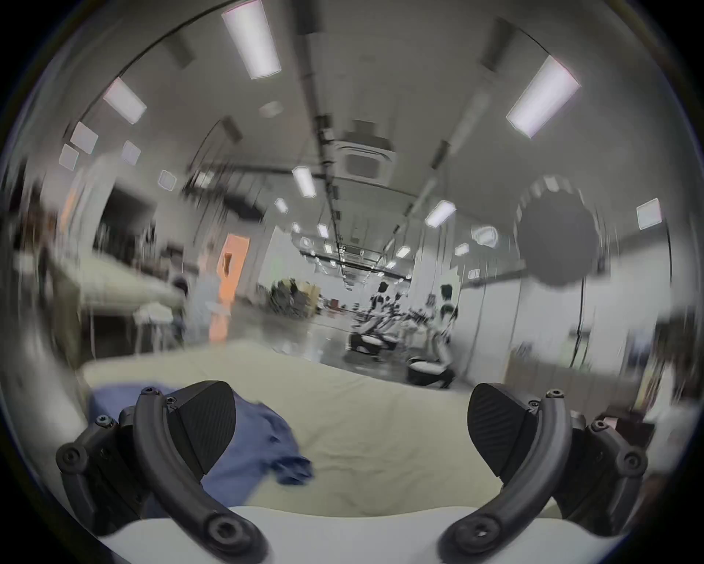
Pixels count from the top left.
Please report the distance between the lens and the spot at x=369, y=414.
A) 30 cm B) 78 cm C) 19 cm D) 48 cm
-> B
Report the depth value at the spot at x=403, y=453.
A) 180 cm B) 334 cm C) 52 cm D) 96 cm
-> C
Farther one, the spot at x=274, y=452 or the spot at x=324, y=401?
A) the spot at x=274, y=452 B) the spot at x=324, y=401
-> B
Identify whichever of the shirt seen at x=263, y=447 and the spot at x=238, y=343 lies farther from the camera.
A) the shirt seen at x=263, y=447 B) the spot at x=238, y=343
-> B
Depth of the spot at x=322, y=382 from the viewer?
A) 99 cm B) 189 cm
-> A
